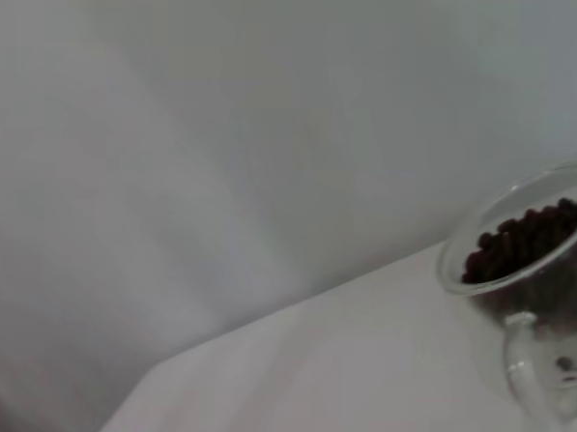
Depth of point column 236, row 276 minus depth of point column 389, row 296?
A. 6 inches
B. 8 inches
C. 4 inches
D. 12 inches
A.
